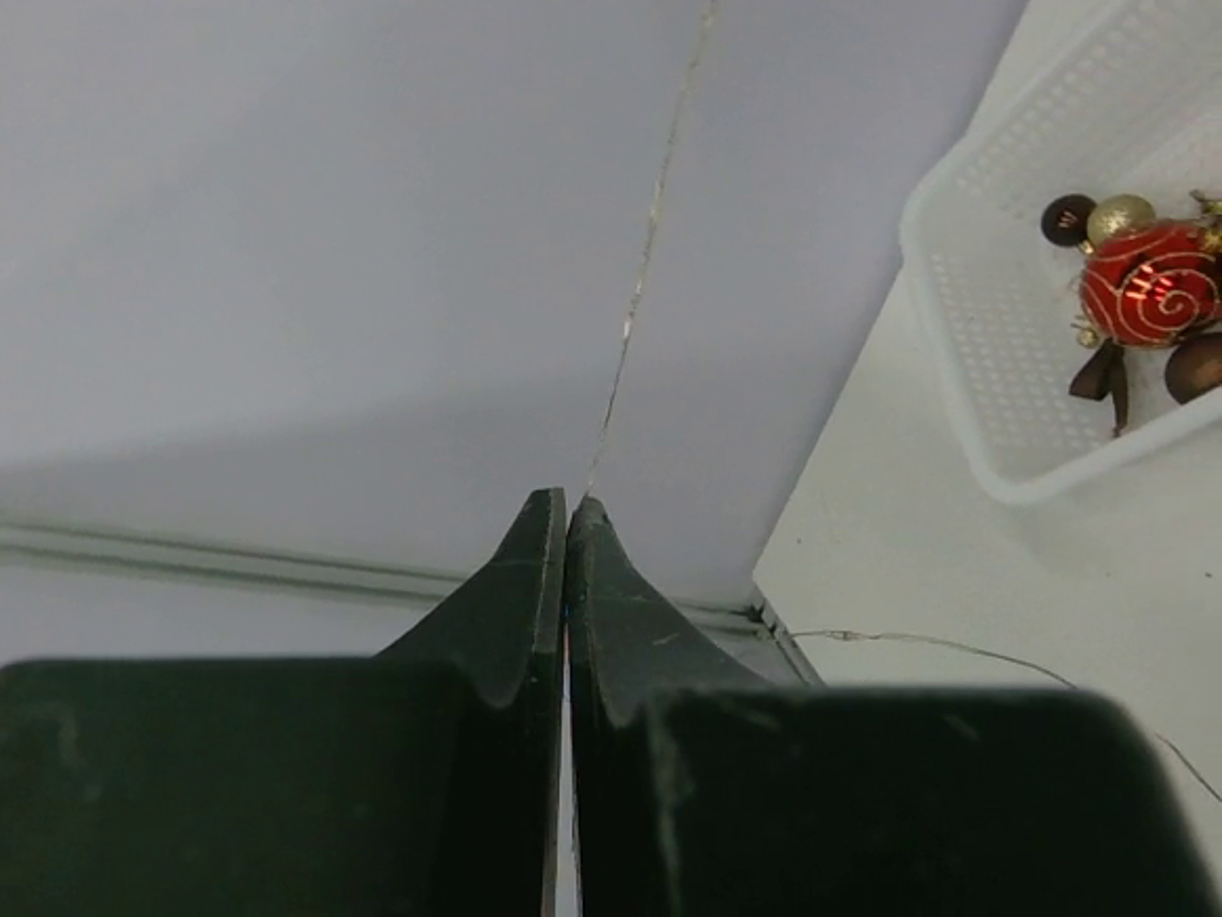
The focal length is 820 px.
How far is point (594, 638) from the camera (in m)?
0.085
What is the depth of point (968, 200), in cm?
60.0
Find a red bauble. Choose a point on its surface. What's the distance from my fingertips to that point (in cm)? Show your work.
Where the fingertips would meet: pixel (564, 519), depth ≈ 14.9 cm
Red bauble: pixel (1149, 280), depth ≈ 46.6 cm
Forward = object depth - fingertip depth = 46.6 - 14.9 = 31.7 cm
Right of the fingertips ≈ 33.7 cm
Down from the fingertips ≈ -9.5 cm
Total distance = sqrt(forward^2 + right^2 + down^2) = sqrt(31.7^2 + 33.7^2 + (-9.5)^2) = 47.2 cm
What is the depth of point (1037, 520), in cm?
58.5
